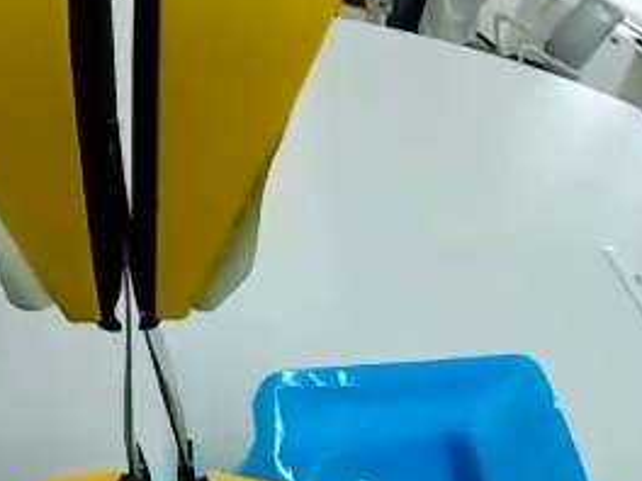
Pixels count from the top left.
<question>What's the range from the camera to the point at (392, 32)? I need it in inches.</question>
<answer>27</answer>
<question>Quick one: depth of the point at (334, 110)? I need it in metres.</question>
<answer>0.43</answer>
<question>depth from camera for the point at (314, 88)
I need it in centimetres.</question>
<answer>46</answer>
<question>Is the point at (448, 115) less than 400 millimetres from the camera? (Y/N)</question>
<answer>N.</answer>
